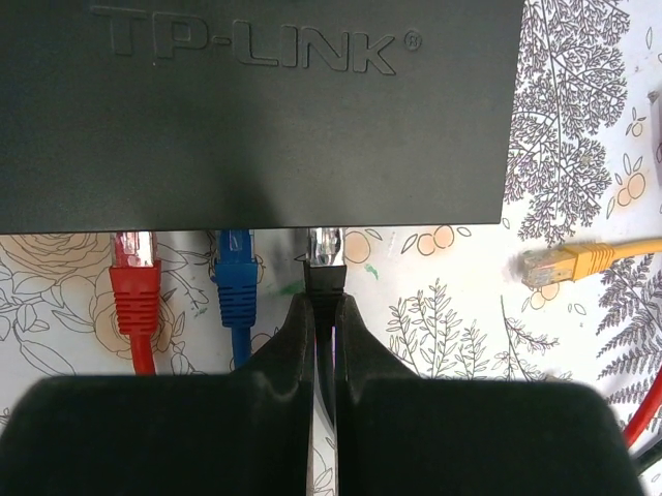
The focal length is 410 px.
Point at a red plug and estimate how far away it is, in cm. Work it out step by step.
Pixel: (137, 266)
Opposite edges: (116, 303), (158, 303)
Size in pixels = 158 − 116 = 42 px
Real size ≈ 1.2 cm
Distance = focal length × real size ÷ size in pixels = 410 × 1.2 ÷ 42 = 11.7 cm
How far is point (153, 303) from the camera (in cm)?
12.2
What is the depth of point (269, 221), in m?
0.115
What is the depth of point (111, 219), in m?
0.106
